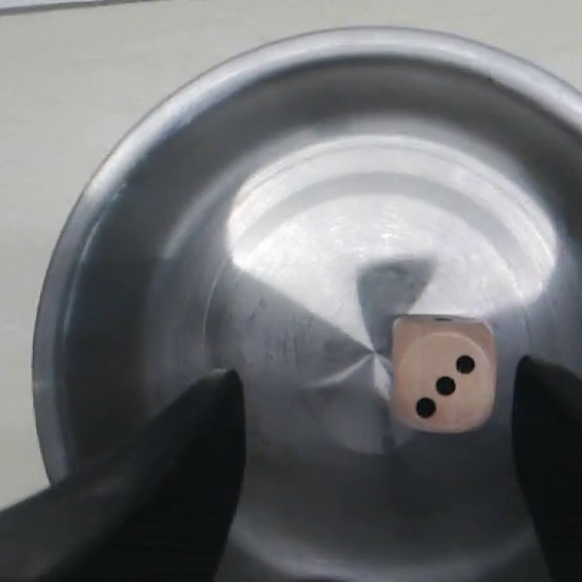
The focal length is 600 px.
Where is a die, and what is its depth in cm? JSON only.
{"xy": [443, 393], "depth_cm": 16.4}
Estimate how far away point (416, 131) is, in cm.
18.7
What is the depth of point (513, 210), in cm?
18.8
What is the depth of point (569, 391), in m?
0.099
